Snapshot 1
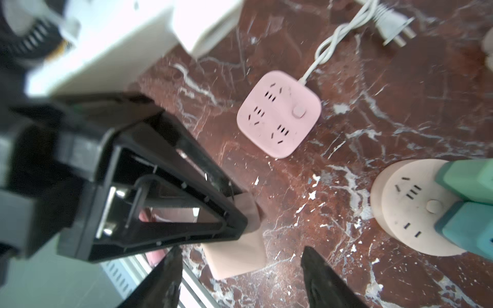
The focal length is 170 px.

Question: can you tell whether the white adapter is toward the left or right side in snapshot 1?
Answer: right

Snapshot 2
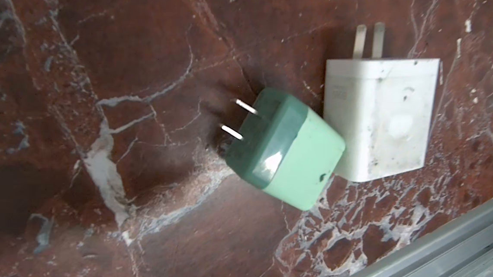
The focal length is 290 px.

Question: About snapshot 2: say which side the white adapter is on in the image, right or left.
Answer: right

